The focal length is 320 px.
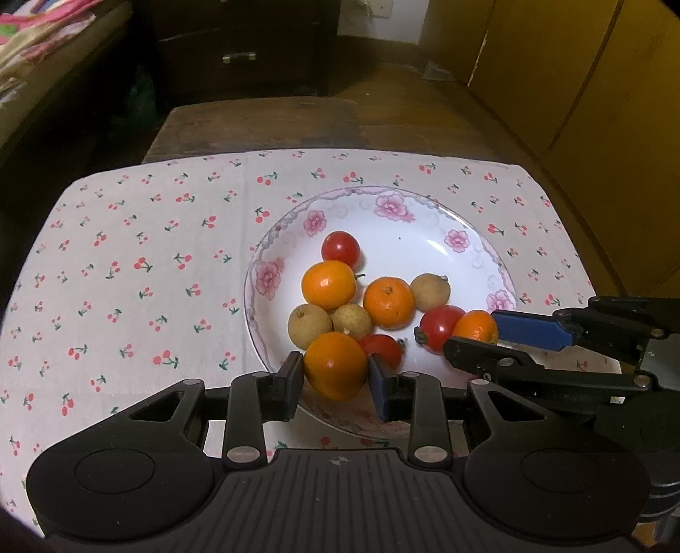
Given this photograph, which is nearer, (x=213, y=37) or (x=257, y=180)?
(x=257, y=180)

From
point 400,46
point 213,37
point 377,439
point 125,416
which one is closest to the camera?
point 125,416

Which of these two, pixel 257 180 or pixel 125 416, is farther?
pixel 257 180

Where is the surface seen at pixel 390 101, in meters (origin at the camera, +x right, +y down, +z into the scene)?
(0.173, -0.631, 0.938)

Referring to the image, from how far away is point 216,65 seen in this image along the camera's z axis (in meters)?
0.692

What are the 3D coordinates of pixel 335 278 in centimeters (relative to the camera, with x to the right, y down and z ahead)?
(-0.2, -0.6, 19.6)

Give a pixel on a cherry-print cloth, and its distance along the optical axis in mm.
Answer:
(128, 272), 220 mm

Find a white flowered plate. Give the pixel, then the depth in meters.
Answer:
(442,221), 0.242 meters

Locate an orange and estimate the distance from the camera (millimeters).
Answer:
(336,366), 143 millimeters

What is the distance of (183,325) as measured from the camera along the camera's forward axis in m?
0.205

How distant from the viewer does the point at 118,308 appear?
203 millimetres

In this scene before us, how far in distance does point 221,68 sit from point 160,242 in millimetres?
776

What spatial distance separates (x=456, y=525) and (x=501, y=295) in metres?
0.200

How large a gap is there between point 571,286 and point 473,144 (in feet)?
2.549

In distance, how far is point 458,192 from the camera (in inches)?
11.93

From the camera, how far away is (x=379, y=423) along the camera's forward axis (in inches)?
6.51

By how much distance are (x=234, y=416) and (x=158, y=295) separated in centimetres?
17.8

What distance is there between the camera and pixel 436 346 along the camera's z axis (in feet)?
0.622

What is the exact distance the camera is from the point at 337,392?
0.472 feet

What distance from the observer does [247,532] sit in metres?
0.039
